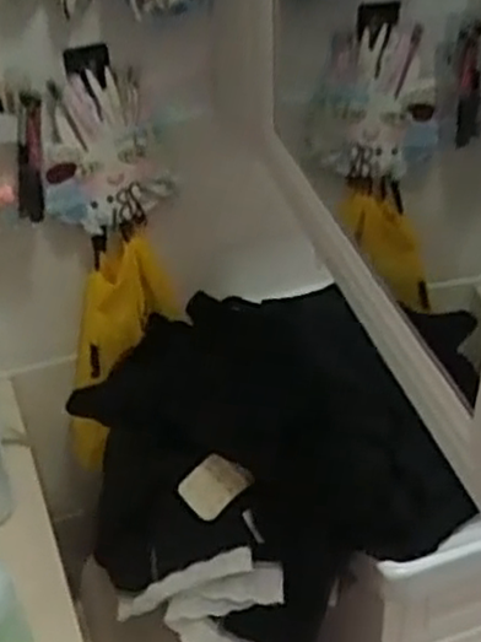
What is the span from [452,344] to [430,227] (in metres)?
0.162

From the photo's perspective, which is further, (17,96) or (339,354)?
(339,354)

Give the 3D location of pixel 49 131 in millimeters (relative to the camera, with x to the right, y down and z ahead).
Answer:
(-204, -200, 944)

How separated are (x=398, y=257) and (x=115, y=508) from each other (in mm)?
483

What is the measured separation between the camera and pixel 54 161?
0.967 metres

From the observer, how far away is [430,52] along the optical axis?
101.1 cm

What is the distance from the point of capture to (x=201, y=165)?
1.003 meters

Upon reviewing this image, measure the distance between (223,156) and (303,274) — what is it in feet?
0.746

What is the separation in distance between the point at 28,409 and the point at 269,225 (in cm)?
41.0

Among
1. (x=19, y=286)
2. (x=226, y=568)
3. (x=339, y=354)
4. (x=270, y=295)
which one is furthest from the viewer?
(x=270, y=295)

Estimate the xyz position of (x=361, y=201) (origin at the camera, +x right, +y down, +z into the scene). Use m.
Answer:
(0.142, -0.139, 1.048)

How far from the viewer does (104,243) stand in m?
1.031

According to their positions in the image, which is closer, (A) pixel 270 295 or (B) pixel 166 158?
(B) pixel 166 158

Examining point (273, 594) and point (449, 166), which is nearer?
point (273, 594)

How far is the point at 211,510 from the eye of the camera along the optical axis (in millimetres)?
855

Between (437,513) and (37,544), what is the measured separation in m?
0.426

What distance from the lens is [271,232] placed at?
43.03 inches

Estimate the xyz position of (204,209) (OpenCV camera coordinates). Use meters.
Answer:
(-0.043, -0.131, 1.046)

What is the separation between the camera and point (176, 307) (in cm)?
109.7

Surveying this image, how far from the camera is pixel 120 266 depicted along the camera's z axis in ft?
3.366

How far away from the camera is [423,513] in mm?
863

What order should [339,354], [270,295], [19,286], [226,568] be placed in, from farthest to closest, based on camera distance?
1. [270,295]
2. [19,286]
3. [339,354]
4. [226,568]

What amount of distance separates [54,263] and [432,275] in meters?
0.505
